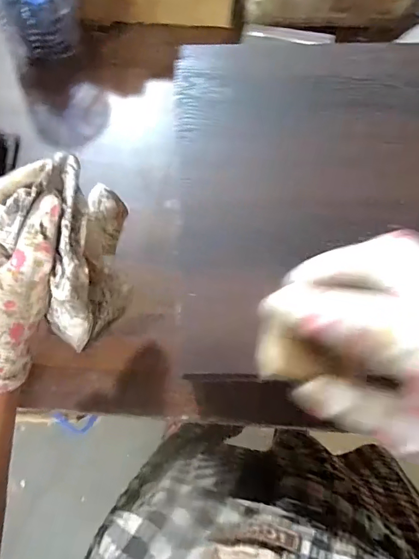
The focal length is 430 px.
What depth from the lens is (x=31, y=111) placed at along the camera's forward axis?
21.40 inches

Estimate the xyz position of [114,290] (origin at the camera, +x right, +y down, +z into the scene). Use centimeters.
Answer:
(-8.5, 0.8, 38.1)

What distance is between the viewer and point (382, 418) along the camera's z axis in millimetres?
209

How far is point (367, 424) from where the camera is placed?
21.3 cm

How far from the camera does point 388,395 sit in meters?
0.20

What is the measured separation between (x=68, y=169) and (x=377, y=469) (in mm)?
604

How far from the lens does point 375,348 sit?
18.6 cm

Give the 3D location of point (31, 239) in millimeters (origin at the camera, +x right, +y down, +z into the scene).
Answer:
(-117, -27, 275)

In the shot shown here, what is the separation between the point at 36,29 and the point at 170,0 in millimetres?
175

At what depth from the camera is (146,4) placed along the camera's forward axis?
1.703 ft

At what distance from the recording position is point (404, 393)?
0.20 m

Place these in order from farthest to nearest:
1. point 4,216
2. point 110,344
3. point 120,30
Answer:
point 120,30 > point 110,344 > point 4,216

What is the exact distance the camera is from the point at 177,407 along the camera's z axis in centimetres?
48.2

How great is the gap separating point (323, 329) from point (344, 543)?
6.96 inches

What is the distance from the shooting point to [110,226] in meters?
0.35

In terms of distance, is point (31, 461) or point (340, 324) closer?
point (340, 324)

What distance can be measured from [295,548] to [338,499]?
14.6 cm

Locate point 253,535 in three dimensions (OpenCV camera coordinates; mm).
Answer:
(25, 148, 275)

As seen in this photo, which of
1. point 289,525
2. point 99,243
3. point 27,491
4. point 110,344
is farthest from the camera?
point 27,491

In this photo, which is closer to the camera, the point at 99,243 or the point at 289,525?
the point at 289,525

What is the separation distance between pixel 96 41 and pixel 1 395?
1.565 ft

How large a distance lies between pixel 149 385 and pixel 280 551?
0.812ft

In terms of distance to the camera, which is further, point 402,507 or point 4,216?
point 402,507
